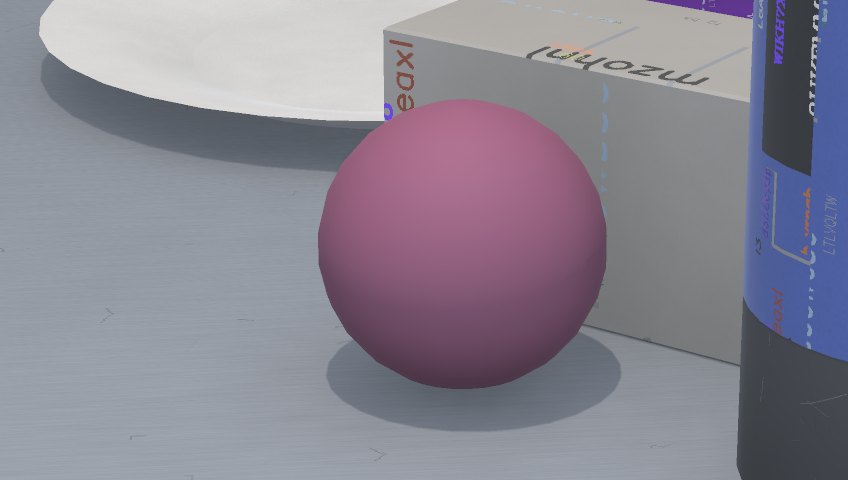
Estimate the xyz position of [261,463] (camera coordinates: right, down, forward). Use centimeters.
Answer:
(-3.6, 4.9, 58.0)

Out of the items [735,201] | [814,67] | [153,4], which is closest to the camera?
[814,67]

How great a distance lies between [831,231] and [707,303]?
10.7 cm

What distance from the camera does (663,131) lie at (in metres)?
0.622

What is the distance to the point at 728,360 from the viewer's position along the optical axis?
24.79 inches

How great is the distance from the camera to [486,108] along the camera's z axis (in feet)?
1.971

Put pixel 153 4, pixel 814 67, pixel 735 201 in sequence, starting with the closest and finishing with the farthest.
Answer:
pixel 814 67 < pixel 735 201 < pixel 153 4

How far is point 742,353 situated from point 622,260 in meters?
0.079

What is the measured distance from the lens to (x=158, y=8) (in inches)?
35.05

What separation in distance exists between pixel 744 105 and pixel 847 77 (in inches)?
3.77

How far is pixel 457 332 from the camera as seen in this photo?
585 millimetres

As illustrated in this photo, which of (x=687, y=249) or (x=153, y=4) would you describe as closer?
(x=687, y=249)

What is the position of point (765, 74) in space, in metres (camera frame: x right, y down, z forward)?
(0.069, -0.033, 0.534)

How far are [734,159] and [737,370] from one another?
0.052m

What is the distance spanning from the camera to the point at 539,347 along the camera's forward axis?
59.5cm

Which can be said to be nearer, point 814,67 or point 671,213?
point 814,67

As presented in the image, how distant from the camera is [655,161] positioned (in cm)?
62.6

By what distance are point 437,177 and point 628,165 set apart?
0.066m

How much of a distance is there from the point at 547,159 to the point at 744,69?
6.4 centimetres

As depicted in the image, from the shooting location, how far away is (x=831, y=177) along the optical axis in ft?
1.707

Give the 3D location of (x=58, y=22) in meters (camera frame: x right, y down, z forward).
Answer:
(-0.118, -0.070, 0.854)

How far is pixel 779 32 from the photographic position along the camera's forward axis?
20.68 inches

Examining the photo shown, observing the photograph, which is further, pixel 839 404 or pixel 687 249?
pixel 687 249
